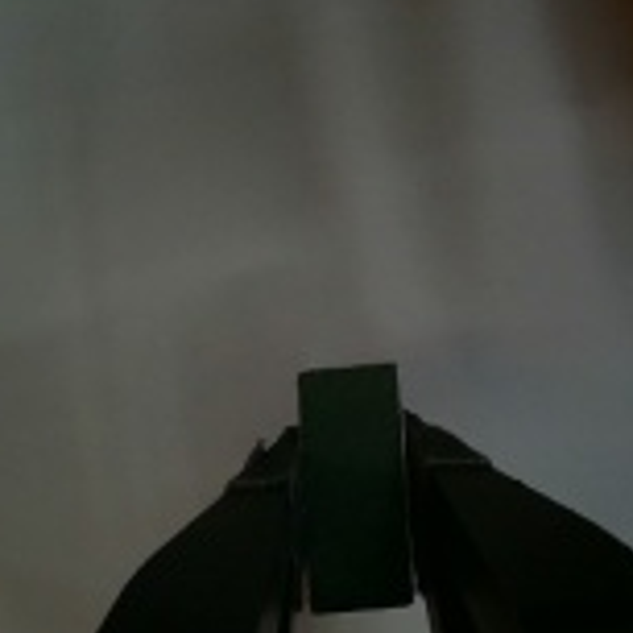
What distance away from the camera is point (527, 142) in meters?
0.22

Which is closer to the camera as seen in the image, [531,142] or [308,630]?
[308,630]

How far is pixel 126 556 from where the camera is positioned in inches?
7.63

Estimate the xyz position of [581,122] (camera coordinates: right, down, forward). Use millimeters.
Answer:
(89, -49, 220)

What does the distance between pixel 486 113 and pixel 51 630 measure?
0.18m

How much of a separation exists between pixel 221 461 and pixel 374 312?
0.196 ft

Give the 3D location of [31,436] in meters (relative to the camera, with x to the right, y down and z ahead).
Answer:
(-0.088, 0.028, 0.198)

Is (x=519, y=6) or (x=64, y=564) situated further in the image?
(x=519, y=6)

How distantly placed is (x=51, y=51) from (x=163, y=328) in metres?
0.08

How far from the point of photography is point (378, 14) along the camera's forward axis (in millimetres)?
223

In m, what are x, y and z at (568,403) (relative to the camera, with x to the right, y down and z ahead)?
(0.081, 0.021, 0.206)

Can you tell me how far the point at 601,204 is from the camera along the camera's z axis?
0.708 feet

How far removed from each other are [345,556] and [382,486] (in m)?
0.01

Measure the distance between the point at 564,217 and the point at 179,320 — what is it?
12.8cm

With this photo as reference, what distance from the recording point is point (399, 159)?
0.707 ft

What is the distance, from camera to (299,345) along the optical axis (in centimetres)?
20.5

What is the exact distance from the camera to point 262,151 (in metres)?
0.21

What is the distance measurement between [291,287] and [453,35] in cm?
8.5

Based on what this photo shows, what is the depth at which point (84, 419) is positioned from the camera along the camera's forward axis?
0.20m

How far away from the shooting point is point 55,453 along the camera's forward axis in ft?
0.65

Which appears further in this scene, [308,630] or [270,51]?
[270,51]
